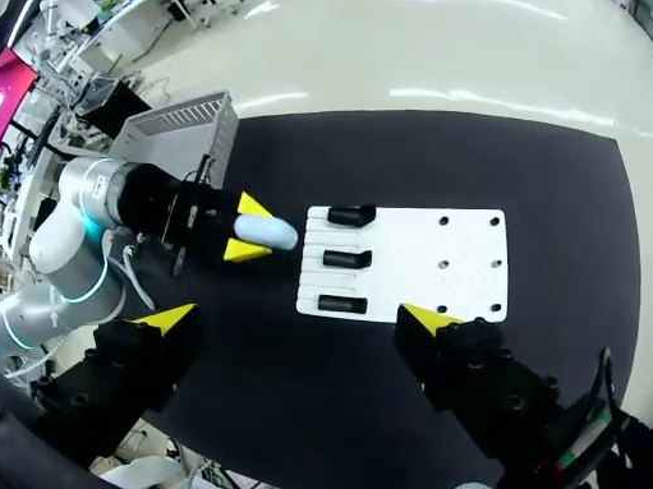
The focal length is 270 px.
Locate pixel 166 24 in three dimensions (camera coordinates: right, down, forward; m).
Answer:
(-2.338, -3.200, 2.455)

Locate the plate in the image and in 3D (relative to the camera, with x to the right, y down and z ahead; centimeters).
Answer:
[437, 259], at (15.1, 2.3, 34.6)

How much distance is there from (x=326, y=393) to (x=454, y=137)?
43.8 cm

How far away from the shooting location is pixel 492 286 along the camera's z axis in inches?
12.57

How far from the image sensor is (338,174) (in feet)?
1.352

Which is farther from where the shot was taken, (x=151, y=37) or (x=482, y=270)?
(x=151, y=37)

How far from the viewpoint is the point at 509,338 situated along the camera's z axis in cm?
30.2

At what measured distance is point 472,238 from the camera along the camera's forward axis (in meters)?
0.341

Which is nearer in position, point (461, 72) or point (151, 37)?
point (461, 72)

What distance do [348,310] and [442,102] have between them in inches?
54.13

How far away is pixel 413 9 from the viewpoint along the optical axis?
1473 mm

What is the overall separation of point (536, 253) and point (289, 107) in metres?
1.508

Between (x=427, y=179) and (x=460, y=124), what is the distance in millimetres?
128

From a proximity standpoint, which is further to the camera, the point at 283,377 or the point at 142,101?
the point at 142,101

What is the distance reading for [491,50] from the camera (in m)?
1.229

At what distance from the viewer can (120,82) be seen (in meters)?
1.257

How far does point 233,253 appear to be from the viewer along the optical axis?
0.760ft

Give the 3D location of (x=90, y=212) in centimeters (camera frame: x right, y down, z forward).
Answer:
(-30.7, -3.2, 25.1)
